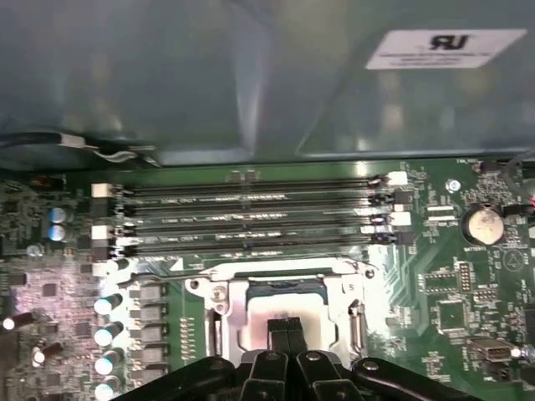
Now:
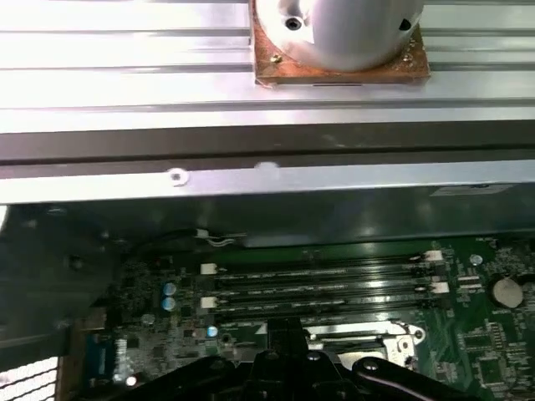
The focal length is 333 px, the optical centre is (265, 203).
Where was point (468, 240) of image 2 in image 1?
[447, 161]
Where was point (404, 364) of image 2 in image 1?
[347, 308]
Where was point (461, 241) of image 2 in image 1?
[438, 163]
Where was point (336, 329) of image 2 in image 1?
[268, 266]
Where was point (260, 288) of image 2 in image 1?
[176, 216]
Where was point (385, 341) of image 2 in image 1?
[328, 281]
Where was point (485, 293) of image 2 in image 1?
[458, 227]
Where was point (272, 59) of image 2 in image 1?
out of view
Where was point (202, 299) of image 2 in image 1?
[93, 228]
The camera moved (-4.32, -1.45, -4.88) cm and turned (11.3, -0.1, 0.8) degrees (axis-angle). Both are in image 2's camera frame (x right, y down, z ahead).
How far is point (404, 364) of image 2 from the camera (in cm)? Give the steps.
Same point in image 1: (347, 308)
Lens distortion: small
Without the rotation = (347, 308) rotated by (-11.3, 0.1, -0.8) degrees = (357, 385)
Shift in x = 357 − 404 = -47 px
Pixels from centre = 357 − 265 = 92 px
Depth = (focal length × move right − pixels from centre × move ahead) ÷ shift = (333 × (-4.32) − 92 × (-4.88)) ÷ (-47) = (-1438.56 − (-448.96)) ÷ (-47) = -989.6 ÷ (-47) = 21.1 cm
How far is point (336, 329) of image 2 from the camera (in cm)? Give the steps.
Same point in image 1: (268, 266)
Lens distortion: small
Without the rotation = (268, 266) rotated by (-11.3, 0.1, -0.8) degrees = (270, 338)
Shift in x = 270 − 336 = -66 px
Pixels from centre = 270 − 265 = 5 px
Depth = (focal length × move right − pixels from centre × move ahead) ÷ shift = (333 × (-4.32) − 5 × (-4.88)) ÷ (-66) = (-1438.56 − (-24.4)) ÷ (-66) = -1414.16 ÷ (-66) = 21.4 cm
